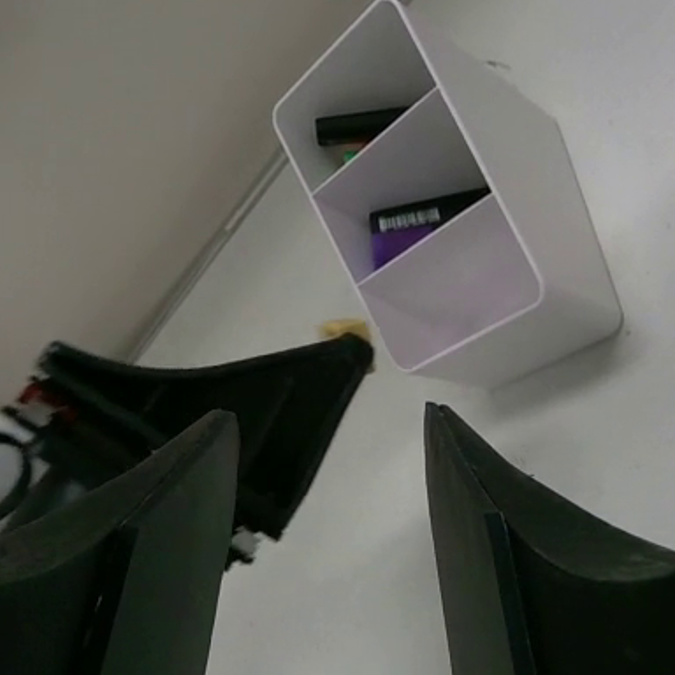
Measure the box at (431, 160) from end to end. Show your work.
True size ≈ 19.6 cm
Edges: (360, 17), (536, 369)
Size in pixels = √((536 − 360)² + (369 − 17)²) = 394 px
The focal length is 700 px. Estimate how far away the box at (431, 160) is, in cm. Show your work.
Distance from the camera = focal length × true size ÷ size in pixels = 700 × 19.6 ÷ 394 = 34.8 cm
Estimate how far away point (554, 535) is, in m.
0.080
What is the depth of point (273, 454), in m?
0.245
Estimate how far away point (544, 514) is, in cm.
8.7
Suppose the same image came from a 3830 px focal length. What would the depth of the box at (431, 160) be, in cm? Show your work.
Distance from the camera = focal length × true size ÷ size in pixels = 3830 × 19.6 ÷ 394 = 190.5 cm
